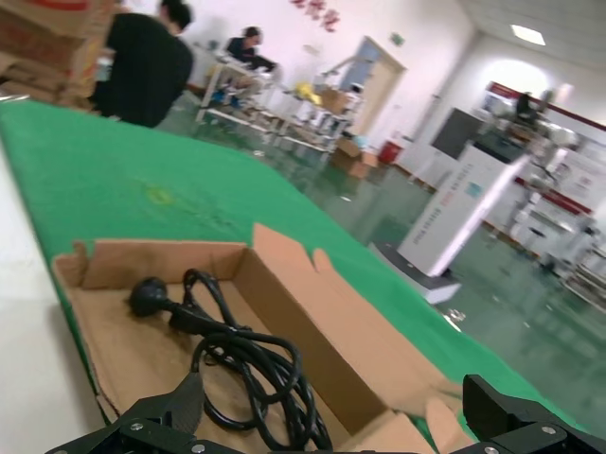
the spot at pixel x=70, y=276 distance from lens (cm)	31.3
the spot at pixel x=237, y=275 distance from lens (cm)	45.7
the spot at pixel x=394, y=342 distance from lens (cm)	51.8
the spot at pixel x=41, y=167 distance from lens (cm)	47.7
